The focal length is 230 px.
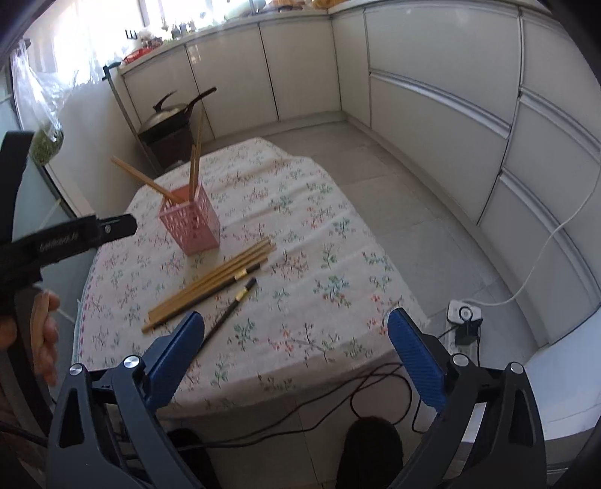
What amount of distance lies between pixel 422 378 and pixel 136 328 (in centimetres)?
39.3

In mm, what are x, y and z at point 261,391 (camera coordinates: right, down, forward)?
(-40, 165, 229)

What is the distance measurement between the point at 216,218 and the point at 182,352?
0.347 metres

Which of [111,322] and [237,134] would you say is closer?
[111,322]

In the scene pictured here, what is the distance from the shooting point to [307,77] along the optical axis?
105.8 cm

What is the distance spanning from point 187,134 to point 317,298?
1.088 meters

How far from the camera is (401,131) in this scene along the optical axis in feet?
2.517

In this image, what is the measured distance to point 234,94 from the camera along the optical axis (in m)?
1.053

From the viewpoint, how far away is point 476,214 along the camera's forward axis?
522 millimetres

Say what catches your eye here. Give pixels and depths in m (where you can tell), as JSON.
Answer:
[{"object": "pink slotted utensil holder", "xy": [189, 220], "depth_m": 0.330}, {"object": "single black chopstick", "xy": [229, 312], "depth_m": 0.296}, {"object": "lidded wok", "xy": [176, 112], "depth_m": 0.828}, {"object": "power strip", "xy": [464, 320]}, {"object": "flowered tablecloth", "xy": [300, 225], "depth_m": 0.383}]

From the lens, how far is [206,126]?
1147 mm

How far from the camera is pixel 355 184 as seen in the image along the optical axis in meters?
0.865

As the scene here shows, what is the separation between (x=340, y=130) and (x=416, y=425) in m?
1.409

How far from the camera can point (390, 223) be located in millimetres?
706

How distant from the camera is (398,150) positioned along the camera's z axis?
0.894 meters

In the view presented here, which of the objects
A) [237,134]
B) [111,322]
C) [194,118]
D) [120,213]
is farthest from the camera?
[237,134]

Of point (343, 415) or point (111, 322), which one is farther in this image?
point (343, 415)

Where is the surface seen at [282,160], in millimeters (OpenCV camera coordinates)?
(-35, -215, 532)
